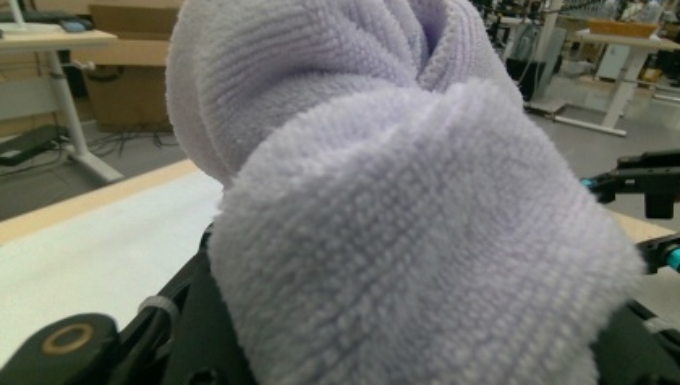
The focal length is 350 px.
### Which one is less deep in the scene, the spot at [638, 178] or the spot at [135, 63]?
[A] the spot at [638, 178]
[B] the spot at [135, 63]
A

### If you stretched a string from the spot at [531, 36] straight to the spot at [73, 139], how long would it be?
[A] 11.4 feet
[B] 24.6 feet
A

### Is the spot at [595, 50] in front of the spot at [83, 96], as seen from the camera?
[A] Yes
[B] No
B

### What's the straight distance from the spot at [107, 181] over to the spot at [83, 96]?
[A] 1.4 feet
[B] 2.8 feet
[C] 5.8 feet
B

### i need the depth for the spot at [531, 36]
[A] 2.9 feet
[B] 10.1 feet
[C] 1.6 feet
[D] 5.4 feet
B

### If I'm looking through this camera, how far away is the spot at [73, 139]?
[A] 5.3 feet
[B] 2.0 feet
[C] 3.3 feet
A

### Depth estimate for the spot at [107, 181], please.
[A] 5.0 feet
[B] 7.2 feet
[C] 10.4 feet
A

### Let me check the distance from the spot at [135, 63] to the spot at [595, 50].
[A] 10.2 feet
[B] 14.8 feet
B

